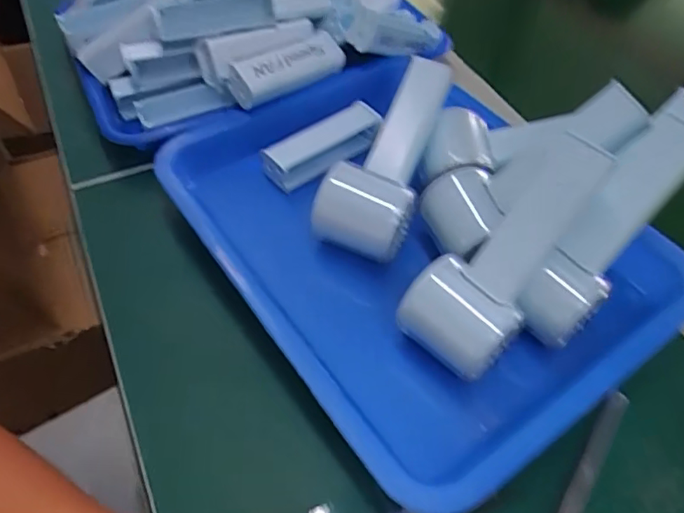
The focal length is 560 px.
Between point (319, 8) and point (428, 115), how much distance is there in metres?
0.167

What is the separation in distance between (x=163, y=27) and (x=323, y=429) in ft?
1.107

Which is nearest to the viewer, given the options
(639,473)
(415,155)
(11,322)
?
(639,473)

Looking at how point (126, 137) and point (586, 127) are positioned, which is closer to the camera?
point (586, 127)

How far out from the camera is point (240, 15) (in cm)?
45.4

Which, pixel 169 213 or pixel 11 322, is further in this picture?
pixel 11 322

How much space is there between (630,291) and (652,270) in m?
0.022

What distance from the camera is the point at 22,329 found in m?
0.684

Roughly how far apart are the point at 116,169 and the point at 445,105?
27.3 cm

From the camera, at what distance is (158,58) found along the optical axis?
470 millimetres

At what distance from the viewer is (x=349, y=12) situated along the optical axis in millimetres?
498

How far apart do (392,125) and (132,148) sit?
0.695 ft

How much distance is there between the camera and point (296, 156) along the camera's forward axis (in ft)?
1.418

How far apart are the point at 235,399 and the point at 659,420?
0.267 metres

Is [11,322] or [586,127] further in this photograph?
[11,322]

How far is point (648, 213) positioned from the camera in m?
0.331

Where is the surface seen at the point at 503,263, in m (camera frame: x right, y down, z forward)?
(0.095, 0.004, 0.328)

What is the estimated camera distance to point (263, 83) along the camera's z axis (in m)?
0.439

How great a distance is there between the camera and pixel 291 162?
0.432 metres

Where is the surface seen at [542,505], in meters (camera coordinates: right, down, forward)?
(0.110, 0.136, 0.305)

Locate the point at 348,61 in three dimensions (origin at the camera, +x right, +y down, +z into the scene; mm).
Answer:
(6, -173, 494)

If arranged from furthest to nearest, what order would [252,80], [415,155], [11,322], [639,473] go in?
[11,322]
[252,80]
[415,155]
[639,473]

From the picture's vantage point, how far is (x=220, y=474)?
0.385 metres
